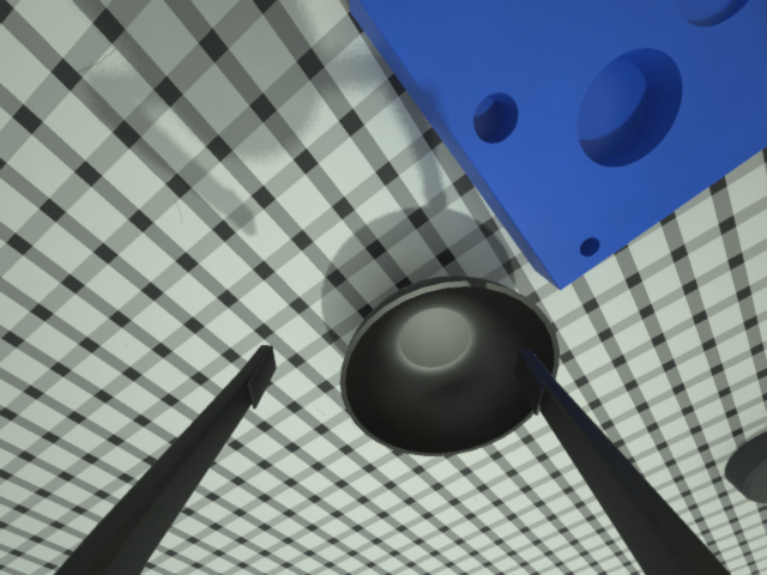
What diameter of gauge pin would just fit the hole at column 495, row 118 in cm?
Approx. 2.0 cm
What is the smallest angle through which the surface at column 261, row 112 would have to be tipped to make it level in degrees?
Approx. 0 deg
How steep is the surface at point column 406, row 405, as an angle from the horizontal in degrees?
Approx. 52 deg
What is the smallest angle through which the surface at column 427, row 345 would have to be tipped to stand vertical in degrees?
Approx. 90 deg
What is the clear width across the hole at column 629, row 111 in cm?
Approx. 4.8 cm
